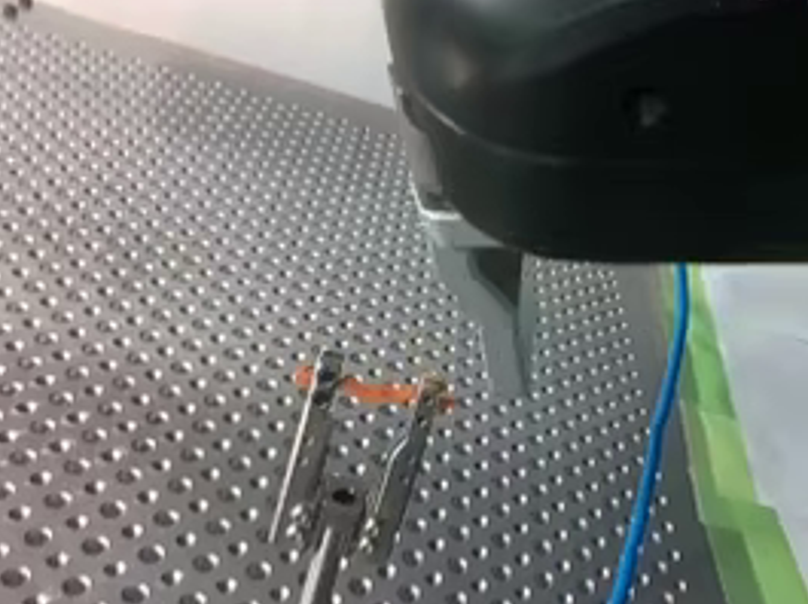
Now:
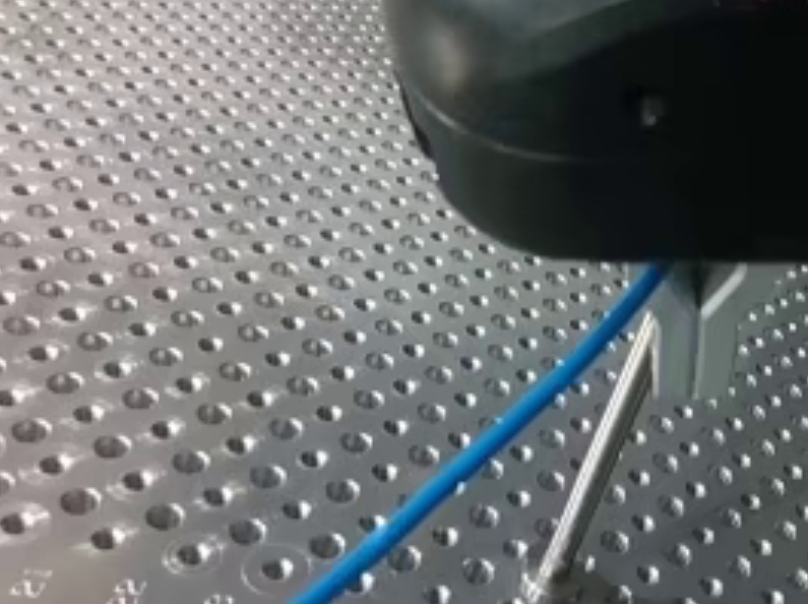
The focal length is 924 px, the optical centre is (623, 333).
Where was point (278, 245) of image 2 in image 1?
[78, 440]
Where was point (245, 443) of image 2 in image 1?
out of view
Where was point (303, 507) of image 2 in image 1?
out of view
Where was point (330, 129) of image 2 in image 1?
[148, 309]
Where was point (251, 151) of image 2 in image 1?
[67, 340]
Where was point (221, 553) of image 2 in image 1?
out of view
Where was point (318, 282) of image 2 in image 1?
[110, 475]
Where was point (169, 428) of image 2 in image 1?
out of view
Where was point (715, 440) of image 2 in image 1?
[458, 603]
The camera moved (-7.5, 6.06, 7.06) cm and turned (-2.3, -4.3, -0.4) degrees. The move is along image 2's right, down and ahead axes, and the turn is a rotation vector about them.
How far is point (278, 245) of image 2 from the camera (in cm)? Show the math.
Same point in image 1: (78, 440)
Lens distortion: small
With the camera's turn undone = (78, 440) rotated by (2.3, 4.3, 0.4) degrees = (169, 396)
Disparity in y = 396 - 245 = 151 px
Pixels from centre = 396 - 333 = 63 px
Depth = (focal length · move down - pixels from centre · move ahead) / disparity = (924 · 6.06 - 63 · 7.06) / 151 = (5599.44 - 444.78) / 151 = 5154.66 / 151 = 34.1 cm
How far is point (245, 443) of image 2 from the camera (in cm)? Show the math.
Same point in image 1: out of view, so can't triangulate
Estimated depth ≈ 26.4 cm
